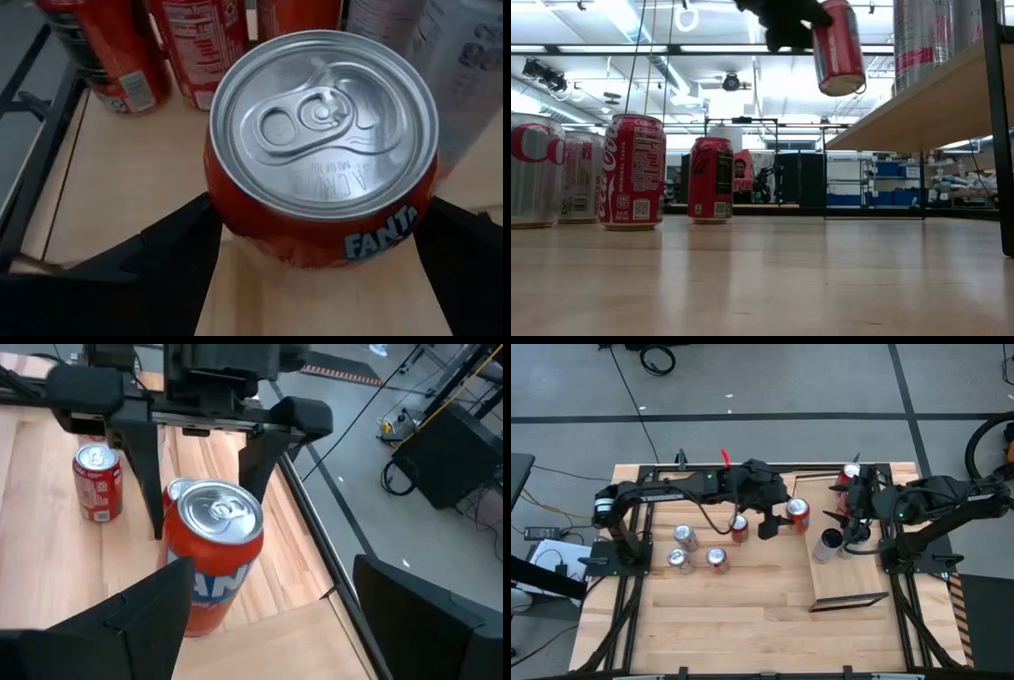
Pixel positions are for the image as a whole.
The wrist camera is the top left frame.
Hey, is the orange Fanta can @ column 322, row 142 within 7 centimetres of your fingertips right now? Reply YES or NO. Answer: YES.
